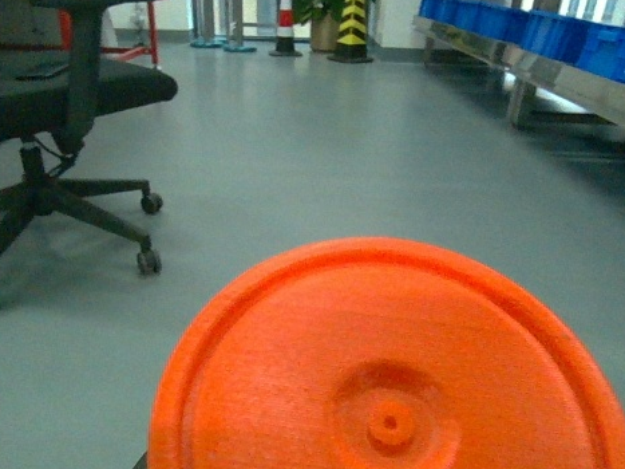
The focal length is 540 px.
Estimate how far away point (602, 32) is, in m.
1.678
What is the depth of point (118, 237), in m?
1.457
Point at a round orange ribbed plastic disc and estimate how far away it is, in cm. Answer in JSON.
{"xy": [382, 426], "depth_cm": 6.5}
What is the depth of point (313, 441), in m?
0.066
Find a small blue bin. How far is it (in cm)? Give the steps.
Position in the image: (554, 35)
Opposite edges: (549, 56), (560, 15)
Size in pixels = sqrt((560 - 549)^2 + (56 - 15)^2) = 42 px
Actual size ≈ 14.7 cm
Depth = focal length * actual size / size in pixels = 540 * 14.7 / 42 = 189.0 cm
